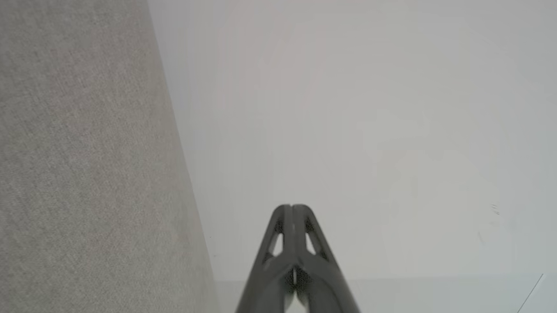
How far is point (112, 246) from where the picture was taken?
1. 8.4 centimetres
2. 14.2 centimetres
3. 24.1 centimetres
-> 3.
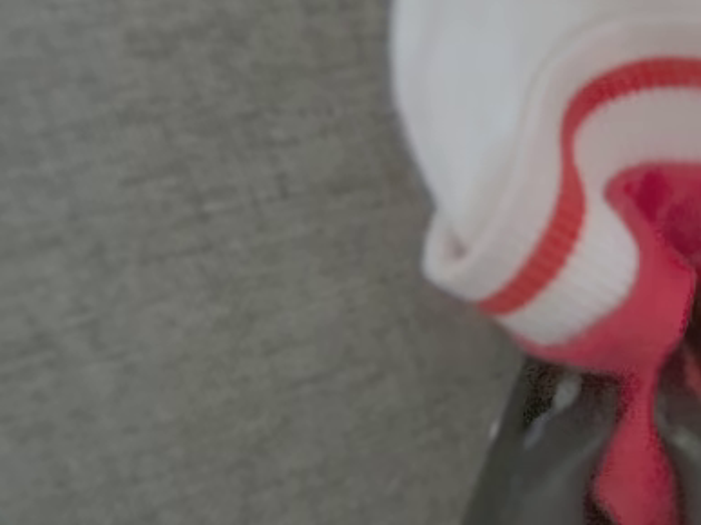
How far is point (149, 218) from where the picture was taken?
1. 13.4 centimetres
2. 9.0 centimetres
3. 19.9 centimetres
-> 2.
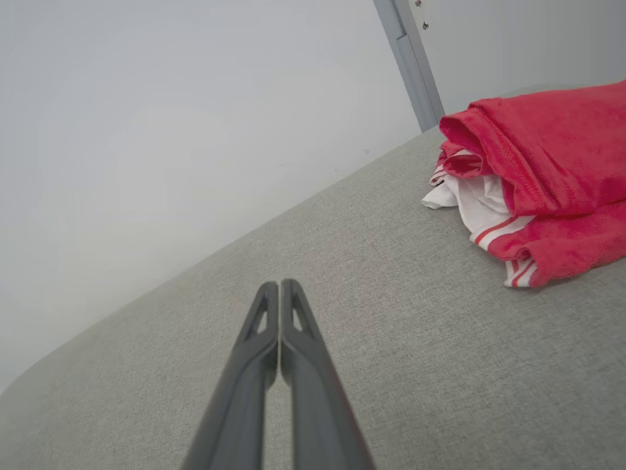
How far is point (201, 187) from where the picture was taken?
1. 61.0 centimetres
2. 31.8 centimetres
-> 1.
